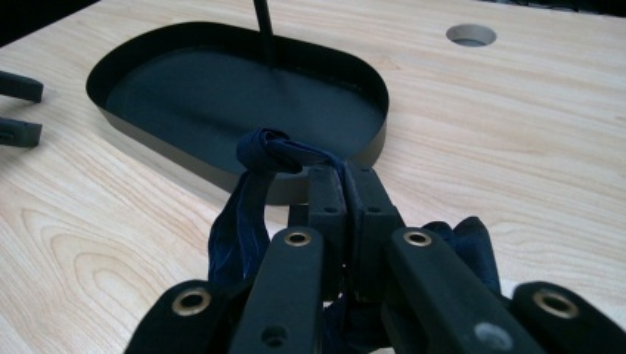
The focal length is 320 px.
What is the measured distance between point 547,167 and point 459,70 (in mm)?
126

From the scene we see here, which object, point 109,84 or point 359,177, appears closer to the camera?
point 359,177

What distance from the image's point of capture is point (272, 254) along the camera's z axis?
0.07m

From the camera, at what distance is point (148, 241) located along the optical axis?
214mm

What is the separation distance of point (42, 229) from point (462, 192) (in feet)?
0.97

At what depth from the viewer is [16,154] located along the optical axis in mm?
287

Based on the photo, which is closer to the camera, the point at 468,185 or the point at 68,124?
the point at 468,185

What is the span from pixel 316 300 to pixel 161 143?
221mm

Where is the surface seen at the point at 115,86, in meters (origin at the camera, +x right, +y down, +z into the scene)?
(-0.209, -0.096, 0.339)

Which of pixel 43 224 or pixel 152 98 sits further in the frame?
pixel 152 98

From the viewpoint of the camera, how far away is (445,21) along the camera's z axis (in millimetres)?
363

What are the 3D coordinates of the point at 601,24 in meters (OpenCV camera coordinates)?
(0.296, -0.156, 0.327)

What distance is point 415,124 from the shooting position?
0.850 ft

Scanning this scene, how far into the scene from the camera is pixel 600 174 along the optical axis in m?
0.21

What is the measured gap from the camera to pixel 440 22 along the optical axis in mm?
362

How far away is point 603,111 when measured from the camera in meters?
0.25

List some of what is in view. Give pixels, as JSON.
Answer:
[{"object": "dark blue fabric strap", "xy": [250, 214]}]

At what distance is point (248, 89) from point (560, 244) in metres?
0.27
